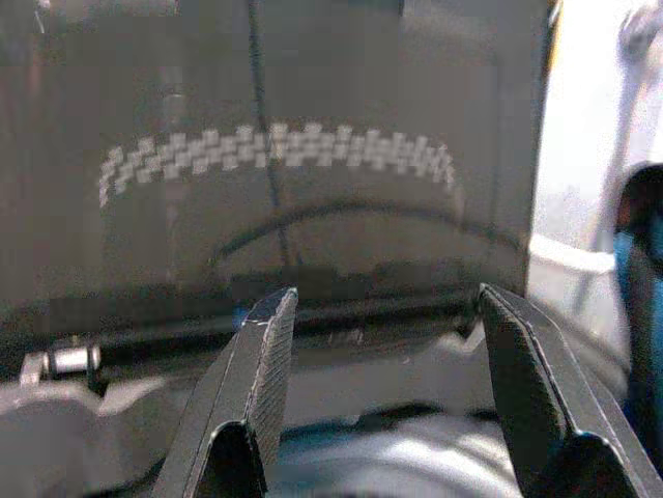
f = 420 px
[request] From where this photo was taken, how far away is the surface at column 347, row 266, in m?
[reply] 0.349 m.
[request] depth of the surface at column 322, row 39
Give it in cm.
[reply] About 29.0 cm.
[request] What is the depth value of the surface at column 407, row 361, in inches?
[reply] It's roughly 13.9 in from the lens.
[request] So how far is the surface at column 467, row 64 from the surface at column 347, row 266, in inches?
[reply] Roughly 7.3 in in a straight line.
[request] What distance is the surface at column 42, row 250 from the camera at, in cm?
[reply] Looks like 27.2 cm.
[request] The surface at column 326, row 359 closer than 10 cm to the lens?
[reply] No
